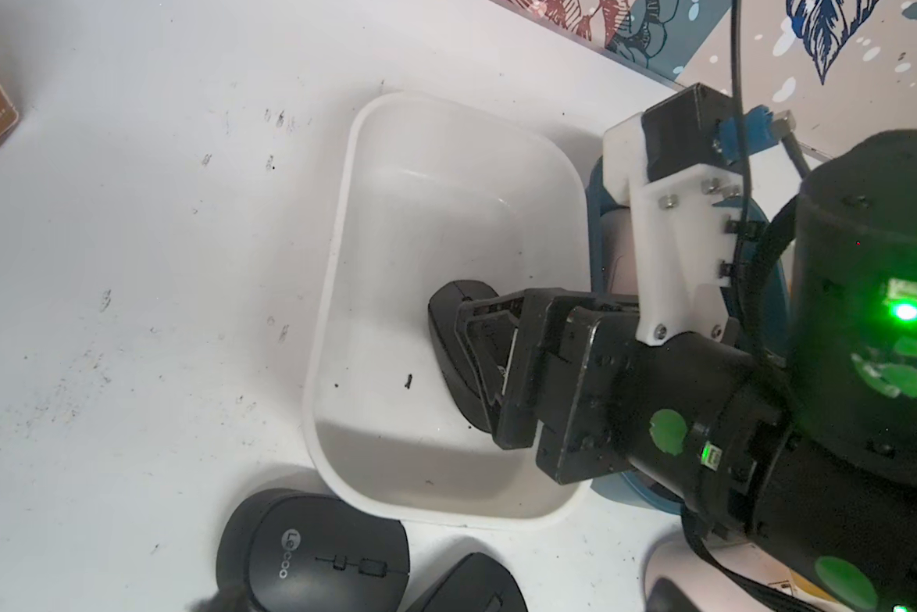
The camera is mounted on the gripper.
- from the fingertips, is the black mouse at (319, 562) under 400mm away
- Yes
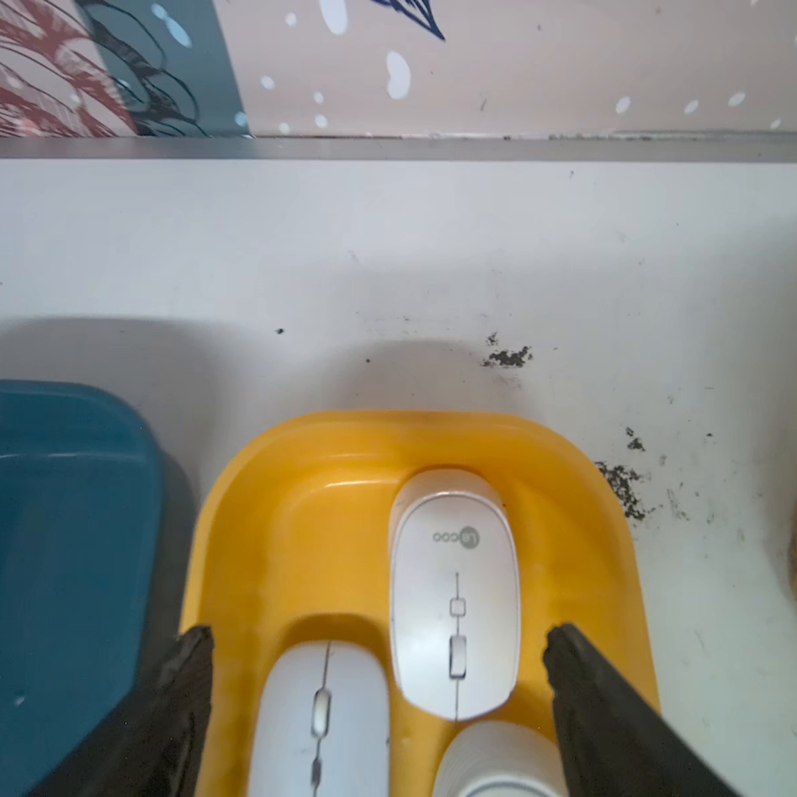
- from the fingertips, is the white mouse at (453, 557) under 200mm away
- Yes
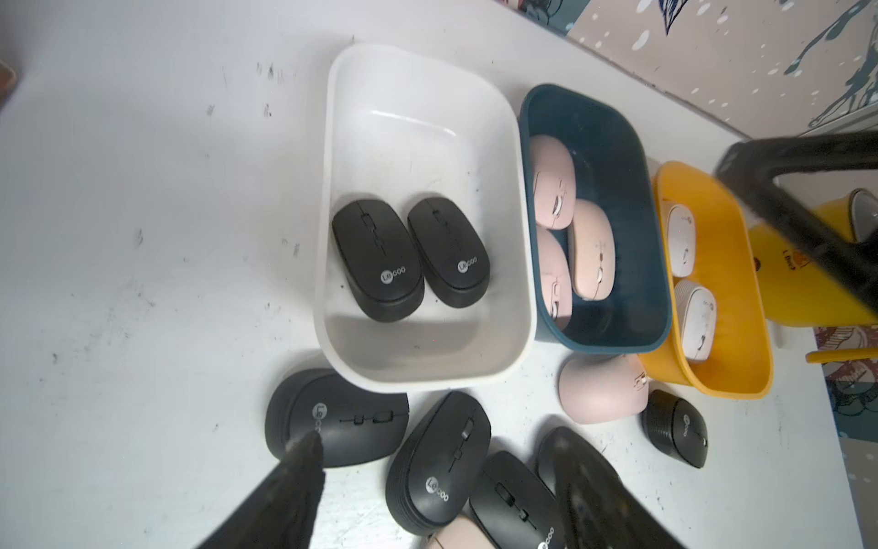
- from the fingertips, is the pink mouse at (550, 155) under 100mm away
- No
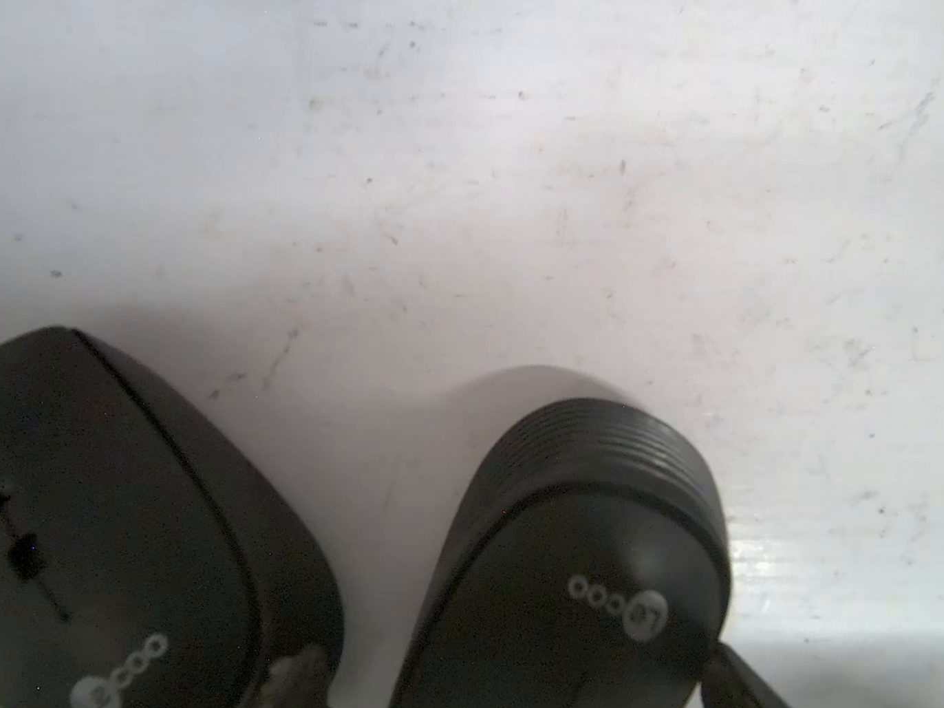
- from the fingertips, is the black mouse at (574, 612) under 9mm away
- No
